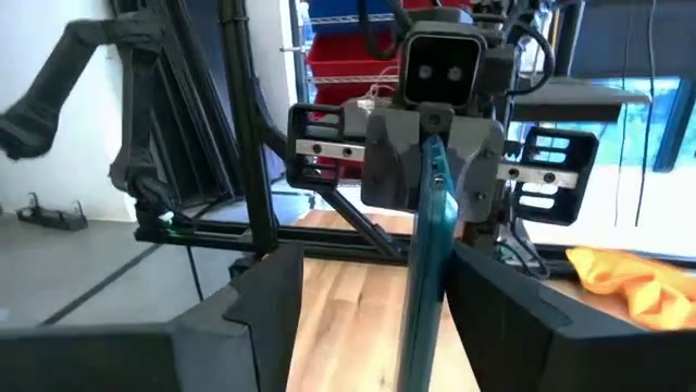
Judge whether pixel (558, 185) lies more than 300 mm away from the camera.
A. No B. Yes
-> A
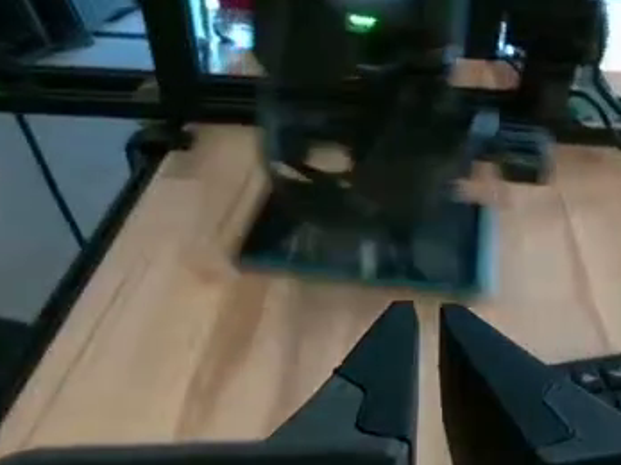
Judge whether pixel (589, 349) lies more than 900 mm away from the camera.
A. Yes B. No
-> B
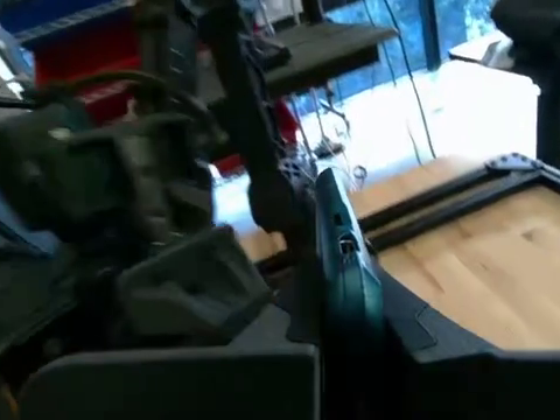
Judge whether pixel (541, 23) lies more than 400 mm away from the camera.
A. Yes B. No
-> A
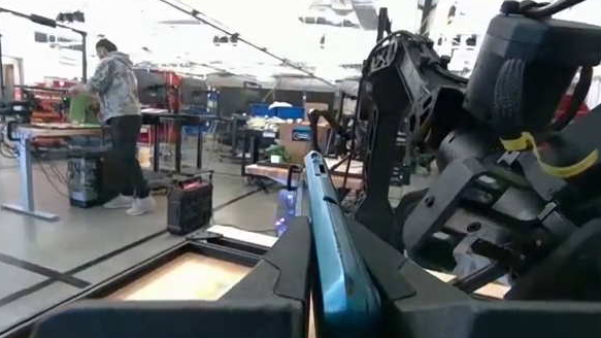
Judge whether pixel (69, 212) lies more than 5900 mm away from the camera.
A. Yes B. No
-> B
